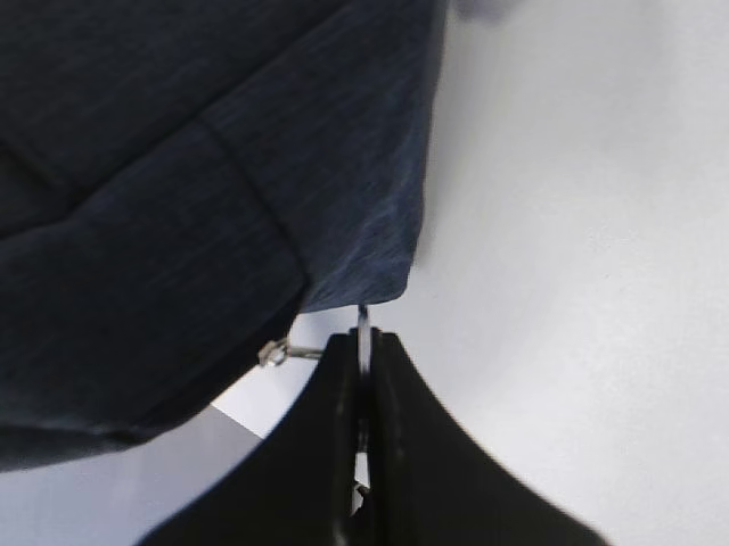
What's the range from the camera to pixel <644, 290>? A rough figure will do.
Approx. 16 centimeters
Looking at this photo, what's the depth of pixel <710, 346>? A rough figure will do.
Approx. 16 centimeters
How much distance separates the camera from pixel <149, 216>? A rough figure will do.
Approx. 11 centimeters
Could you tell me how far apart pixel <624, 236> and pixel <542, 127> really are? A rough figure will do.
Approx. 4 centimeters
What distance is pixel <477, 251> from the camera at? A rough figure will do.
Approx. 20 centimeters
